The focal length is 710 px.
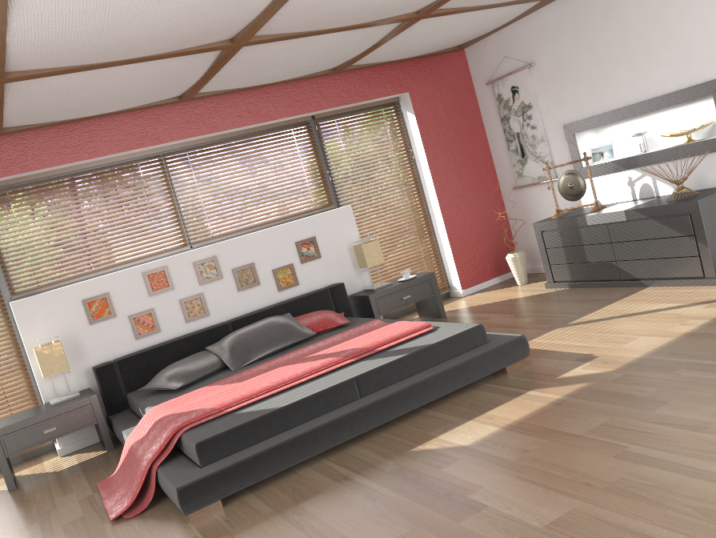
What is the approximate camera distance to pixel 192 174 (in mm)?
6141

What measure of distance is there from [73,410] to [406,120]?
4.09m

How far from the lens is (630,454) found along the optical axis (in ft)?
9.05

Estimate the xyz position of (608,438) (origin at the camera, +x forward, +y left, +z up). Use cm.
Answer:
(296, -105, -71)

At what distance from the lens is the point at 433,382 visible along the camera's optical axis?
395 centimetres

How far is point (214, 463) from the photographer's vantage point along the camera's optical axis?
11.5 ft

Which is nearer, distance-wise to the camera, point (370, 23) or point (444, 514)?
point (444, 514)

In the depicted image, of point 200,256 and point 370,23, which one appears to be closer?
point 370,23

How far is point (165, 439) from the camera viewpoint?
12.5 feet

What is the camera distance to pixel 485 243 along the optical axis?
7300mm

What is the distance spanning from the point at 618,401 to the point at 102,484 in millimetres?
3009

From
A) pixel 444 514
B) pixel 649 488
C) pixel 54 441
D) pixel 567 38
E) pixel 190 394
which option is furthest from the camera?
pixel 567 38

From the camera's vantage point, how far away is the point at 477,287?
23.6ft

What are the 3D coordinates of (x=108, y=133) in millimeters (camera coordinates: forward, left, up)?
(5676, 1975, 1074)

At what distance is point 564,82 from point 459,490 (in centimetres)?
445

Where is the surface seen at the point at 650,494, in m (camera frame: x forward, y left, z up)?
(2.43, -1.01, -0.78)

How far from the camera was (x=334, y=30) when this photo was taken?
477cm

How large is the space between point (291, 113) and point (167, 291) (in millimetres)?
1944

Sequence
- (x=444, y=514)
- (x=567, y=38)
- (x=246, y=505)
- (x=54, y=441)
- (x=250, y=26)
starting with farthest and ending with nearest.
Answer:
(x=567, y=38) → (x=54, y=441) → (x=250, y=26) → (x=246, y=505) → (x=444, y=514)

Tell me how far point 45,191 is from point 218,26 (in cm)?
253

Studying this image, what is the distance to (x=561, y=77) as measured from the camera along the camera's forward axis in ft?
20.5

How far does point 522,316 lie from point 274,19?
2925mm

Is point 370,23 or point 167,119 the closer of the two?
point 370,23
